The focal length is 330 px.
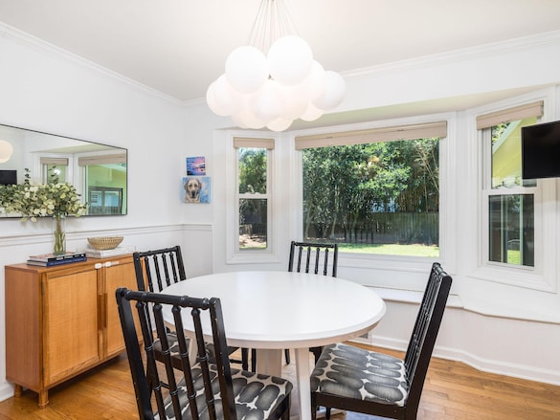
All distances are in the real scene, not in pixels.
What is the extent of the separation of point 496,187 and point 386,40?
1.55 m

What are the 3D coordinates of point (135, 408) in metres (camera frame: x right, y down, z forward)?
(-0.90, 1.24, 2.02)

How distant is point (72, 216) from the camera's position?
2528 mm

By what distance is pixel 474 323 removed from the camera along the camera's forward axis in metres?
2.69

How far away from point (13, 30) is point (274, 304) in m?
2.43

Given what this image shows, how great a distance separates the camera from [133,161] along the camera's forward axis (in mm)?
3085

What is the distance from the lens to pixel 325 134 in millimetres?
3472

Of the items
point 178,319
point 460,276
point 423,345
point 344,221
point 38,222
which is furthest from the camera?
point 344,221

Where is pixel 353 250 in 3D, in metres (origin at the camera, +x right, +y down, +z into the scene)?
(0.78, 0.43, 3.52)

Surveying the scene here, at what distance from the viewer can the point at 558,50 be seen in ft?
7.65

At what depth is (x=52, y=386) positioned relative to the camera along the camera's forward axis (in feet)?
6.69

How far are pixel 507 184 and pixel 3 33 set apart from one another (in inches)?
151

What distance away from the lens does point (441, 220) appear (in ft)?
10.3

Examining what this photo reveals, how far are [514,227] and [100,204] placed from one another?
3.44 meters

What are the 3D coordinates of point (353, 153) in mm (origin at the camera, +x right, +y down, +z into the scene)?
(769, -593, 3481)

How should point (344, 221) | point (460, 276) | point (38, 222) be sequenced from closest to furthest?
point (38, 222) < point (460, 276) < point (344, 221)

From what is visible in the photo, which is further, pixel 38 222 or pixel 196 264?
pixel 196 264

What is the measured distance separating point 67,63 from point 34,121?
0.55 m

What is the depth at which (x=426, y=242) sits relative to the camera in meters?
3.23

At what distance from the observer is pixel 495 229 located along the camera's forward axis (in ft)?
9.39

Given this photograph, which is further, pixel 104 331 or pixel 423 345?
pixel 104 331

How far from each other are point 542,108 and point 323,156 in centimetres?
184

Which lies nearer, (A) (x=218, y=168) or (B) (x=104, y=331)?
(B) (x=104, y=331)
